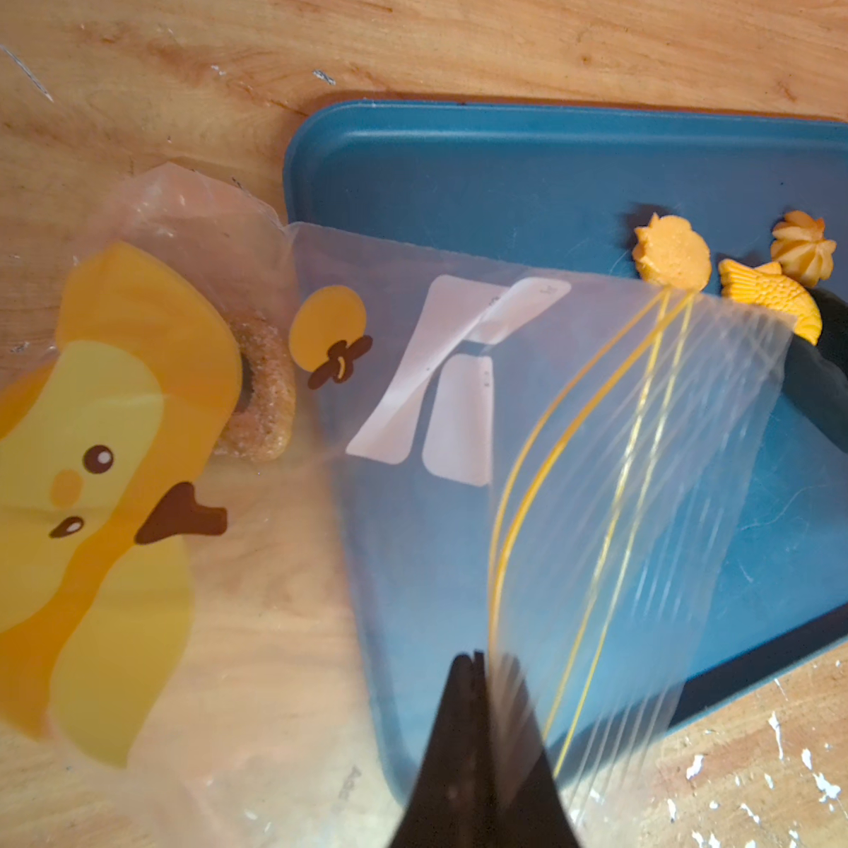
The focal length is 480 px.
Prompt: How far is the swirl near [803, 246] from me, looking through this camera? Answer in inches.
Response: In this image, the depth of the swirl near [803, 246] is roughly 10.5 inches.

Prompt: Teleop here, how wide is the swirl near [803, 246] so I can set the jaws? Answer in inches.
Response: For the swirl near [803, 246], the width is 1.4 inches.

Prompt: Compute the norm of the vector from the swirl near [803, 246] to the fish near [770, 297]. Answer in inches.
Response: A string stretched from the swirl near [803, 246] to the fish near [770, 297] would measure 1.7 inches.

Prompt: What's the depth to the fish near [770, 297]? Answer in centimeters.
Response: The depth of the fish near [770, 297] is 25.3 centimeters.

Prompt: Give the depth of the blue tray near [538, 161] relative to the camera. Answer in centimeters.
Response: The z-distance from the camera to the blue tray near [538, 161] is 23.0 centimeters.

